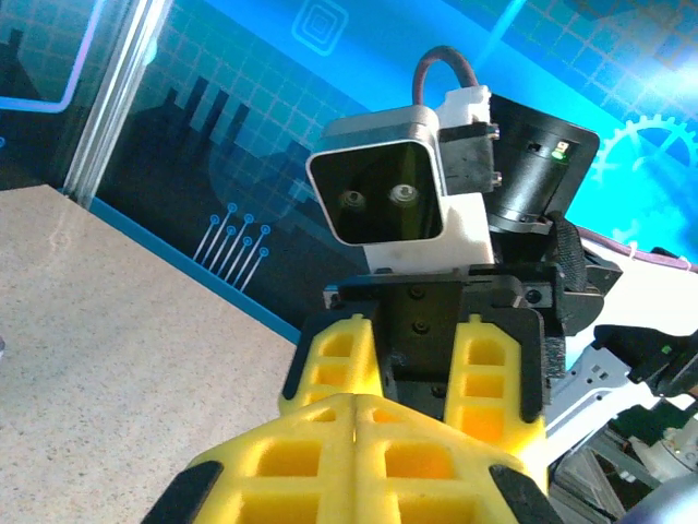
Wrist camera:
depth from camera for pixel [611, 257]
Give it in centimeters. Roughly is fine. 31 cm
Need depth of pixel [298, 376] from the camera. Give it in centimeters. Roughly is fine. 14 cm
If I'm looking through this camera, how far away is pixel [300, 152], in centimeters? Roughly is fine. 73 cm
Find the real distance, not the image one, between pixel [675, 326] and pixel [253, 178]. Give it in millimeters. 637 mm
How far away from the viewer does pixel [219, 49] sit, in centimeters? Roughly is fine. 71 cm
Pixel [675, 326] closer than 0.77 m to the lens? yes
